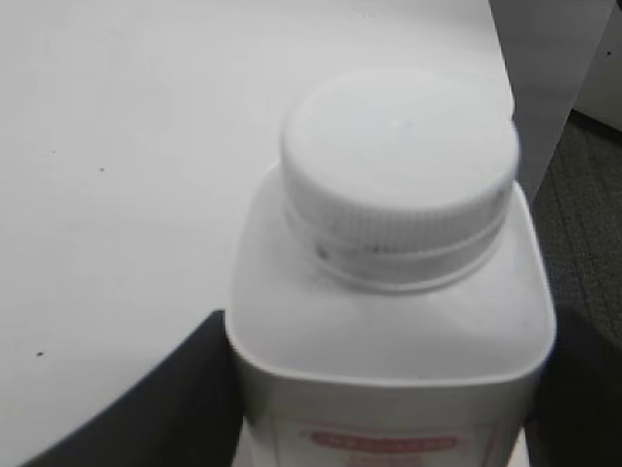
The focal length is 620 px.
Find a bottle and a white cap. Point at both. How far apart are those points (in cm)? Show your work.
Bottle: at (391, 322), depth ≈ 10.1 cm
White cap: at (401, 157), depth ≈ 9.8 cm
Offset across the image ≈ 2.7 cm
Depth offset = 10.1 - 9.8 = 0.3 cm
Distance = √(offset across the image² + depth offset²) = √(2.7² + 0.3²) = 2.7 cm
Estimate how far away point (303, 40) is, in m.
0.338
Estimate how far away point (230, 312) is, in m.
0.107
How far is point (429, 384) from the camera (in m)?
0.100
